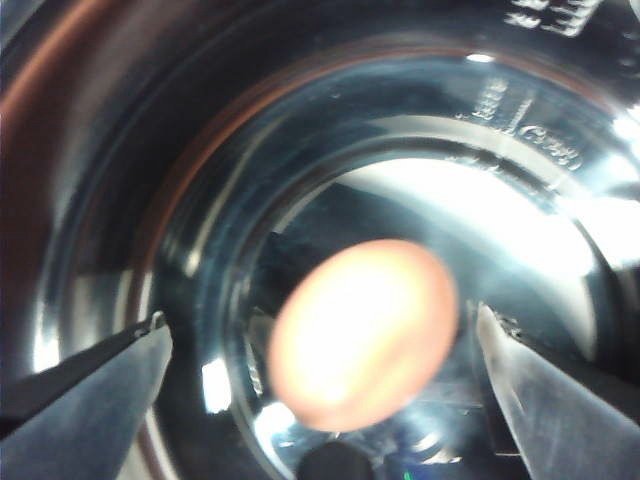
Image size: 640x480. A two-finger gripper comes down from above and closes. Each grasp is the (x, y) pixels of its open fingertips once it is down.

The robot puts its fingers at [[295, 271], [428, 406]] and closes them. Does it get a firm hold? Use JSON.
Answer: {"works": true}

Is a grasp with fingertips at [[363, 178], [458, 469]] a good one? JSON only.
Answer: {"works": true}

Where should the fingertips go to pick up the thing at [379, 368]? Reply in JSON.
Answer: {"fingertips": [[320, 233], [411, 431]]}

